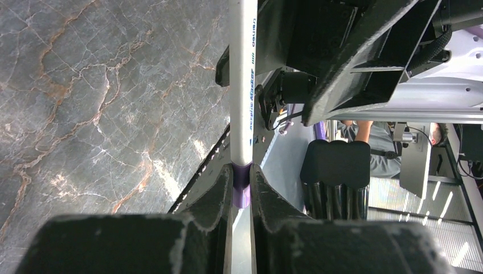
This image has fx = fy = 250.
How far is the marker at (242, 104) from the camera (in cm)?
13.0
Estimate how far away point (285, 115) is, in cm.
53.5
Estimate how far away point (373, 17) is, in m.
0.12
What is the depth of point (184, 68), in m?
0.24
